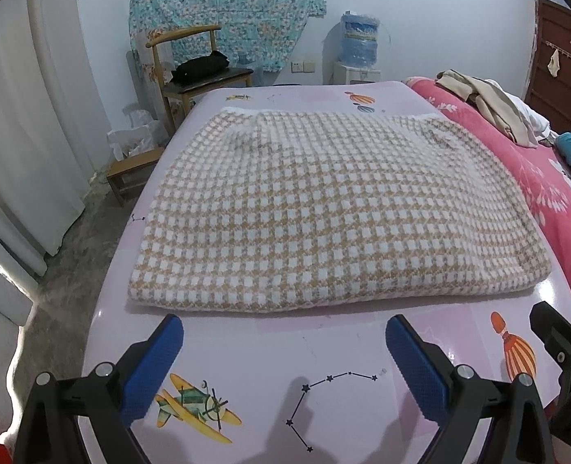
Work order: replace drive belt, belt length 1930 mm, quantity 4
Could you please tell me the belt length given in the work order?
1930 mm
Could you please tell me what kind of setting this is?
A room in a home
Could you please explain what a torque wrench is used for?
It is used to tighten bolts or nuts to a specific torque.
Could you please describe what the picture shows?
A tan-and-white checked knit cloth lies spread out on a pale surface with printed leaf designs, with dark gripper fingers in front and a wooden chair and a water jug behind.
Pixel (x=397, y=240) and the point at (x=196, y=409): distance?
Around 19.4 cm.
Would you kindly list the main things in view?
Checked knit cloth, printed surface, wooden chair, low stool, water jug, pink fabric, curtains, gripper fingers
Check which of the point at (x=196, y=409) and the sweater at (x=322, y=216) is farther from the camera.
The sweater.
